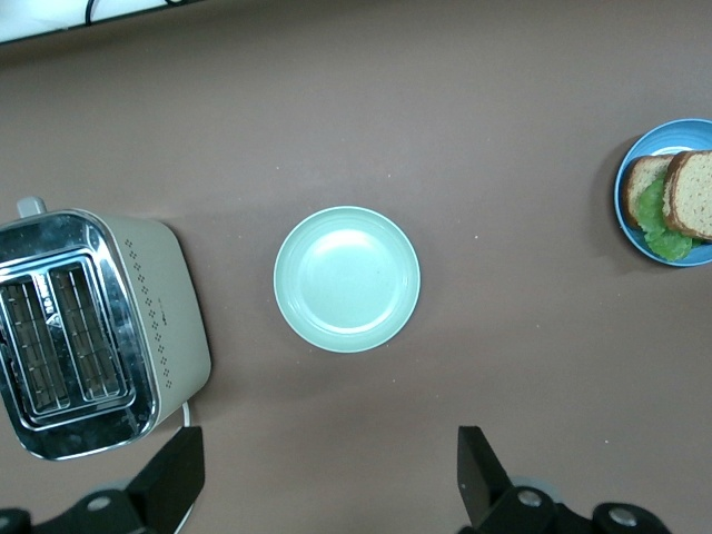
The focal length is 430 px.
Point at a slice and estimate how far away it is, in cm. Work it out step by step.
Position in the image: (643, 169)
Edge pixels: (625, 216), (653, 156)
Size in the image = sqrt((653 - 625)^2 + (216 - 156)^2) = 66 px
Actual size: about 8.9 cm
Distance from the camera = focal length * actual size / size in the image = 430 * 8.9 / 66 = 58.0 cm
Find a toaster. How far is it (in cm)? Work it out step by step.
Position in the image: (105, 353)
Edge pixels: (105, 215), (105, 450)
Size in the image = 450 - 215 = 235 px
Actual size: about 23.9 cm
Distance from the camera = focal length * actual size / size in the image = 430 * 23.9 / 235 = 43.7 cm
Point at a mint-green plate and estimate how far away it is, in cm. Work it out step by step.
Position in the image: (347, 272)
Edge pixels: (347, 206), (347, 352)
Size in the image = 352 - 206 = 146 px
Actual size: about 20.0 cm
Distance from the camera = focal length * actual size / size in the image = 430 * 20.0 / 146 = 58.9 cm
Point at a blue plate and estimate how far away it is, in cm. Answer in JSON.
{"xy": [685, 134], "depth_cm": 58.9}
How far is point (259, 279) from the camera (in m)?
0.607
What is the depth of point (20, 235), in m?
0.420
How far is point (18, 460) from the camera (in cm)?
62.3
